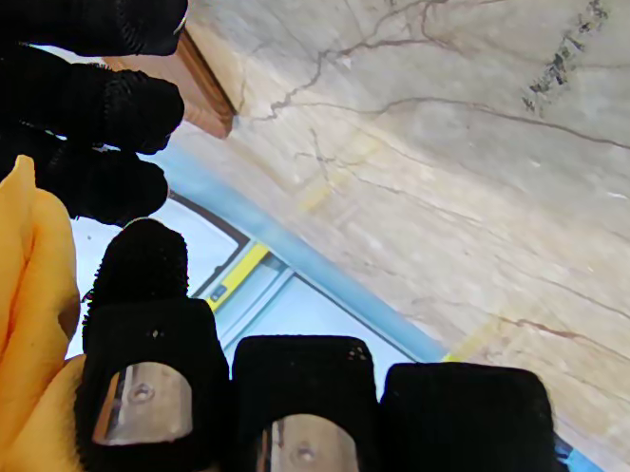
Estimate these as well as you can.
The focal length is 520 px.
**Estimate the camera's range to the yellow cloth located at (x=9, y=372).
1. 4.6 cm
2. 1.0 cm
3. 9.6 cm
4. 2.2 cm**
3.

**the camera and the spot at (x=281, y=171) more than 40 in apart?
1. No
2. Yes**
1.

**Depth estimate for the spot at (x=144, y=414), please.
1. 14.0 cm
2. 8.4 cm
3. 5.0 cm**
2.

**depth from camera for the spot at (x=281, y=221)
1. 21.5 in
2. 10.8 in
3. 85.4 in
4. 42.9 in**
1.

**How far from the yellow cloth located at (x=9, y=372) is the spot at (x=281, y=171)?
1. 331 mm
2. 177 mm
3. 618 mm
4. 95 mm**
1.

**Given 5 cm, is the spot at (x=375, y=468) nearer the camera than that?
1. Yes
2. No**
2.

